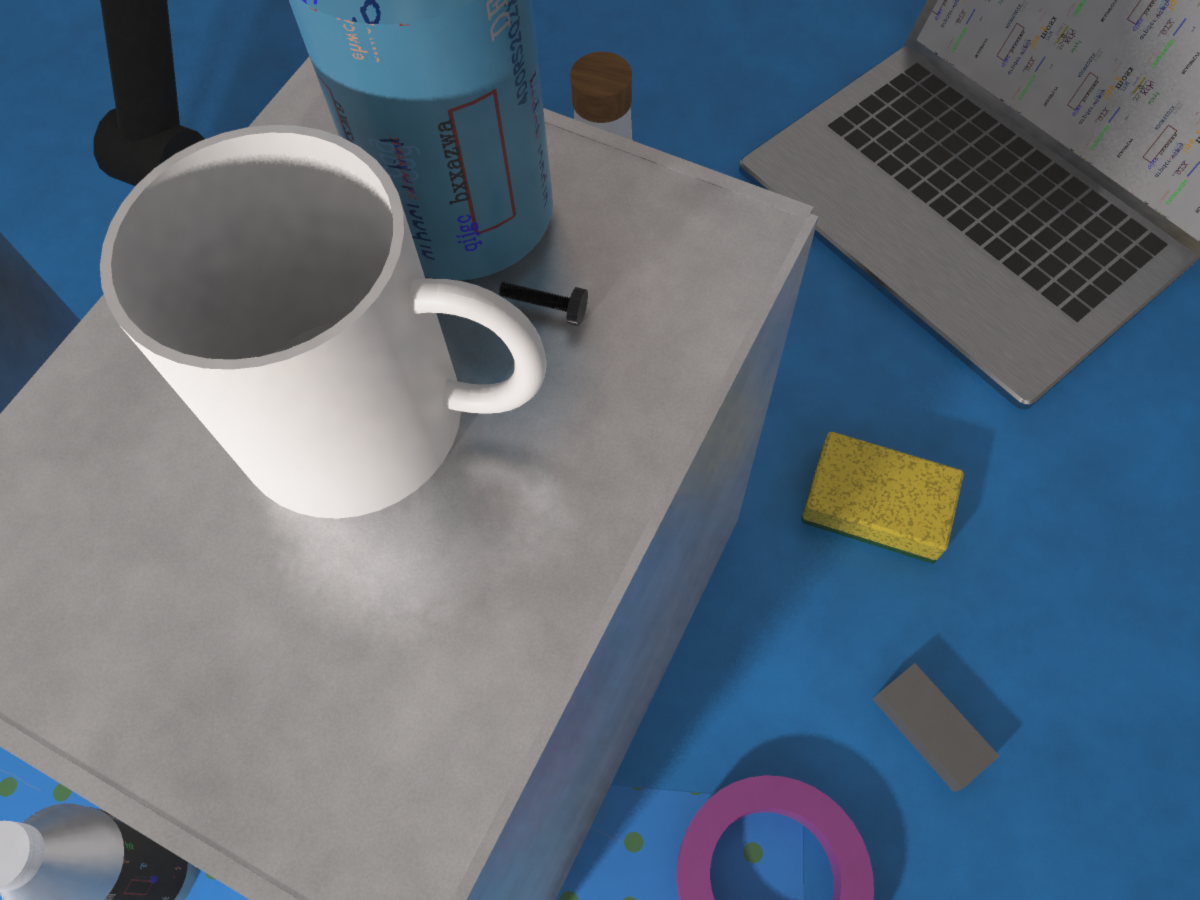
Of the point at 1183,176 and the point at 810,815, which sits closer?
the point at 810,815

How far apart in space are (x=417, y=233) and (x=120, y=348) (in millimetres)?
127

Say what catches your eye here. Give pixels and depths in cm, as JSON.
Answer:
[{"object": "sponge", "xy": [883, 497], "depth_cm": 66.6}, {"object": "bolt", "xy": [550, 300], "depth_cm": 37.1}]

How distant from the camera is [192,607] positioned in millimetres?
331

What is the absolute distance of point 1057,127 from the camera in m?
0.807

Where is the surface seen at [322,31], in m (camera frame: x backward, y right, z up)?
(-0.283, -0.080, 0.121)

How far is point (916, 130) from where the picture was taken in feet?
2.723

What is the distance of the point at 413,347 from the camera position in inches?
11.55

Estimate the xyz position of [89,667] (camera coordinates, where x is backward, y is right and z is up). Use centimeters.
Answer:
(-32.3, -16.9, -7.2)

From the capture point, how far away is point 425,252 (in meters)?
0.366

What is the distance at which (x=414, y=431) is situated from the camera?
12.61 inches

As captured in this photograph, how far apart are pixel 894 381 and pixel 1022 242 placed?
16.4 centimetres

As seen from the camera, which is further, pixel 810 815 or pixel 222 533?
pixel 810 815

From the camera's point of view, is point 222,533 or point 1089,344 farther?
point 1089,344

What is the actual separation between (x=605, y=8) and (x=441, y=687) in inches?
30.82

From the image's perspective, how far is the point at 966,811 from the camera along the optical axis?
0.606 metres

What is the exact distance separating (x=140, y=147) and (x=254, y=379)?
513mm

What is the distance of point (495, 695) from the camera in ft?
1.036
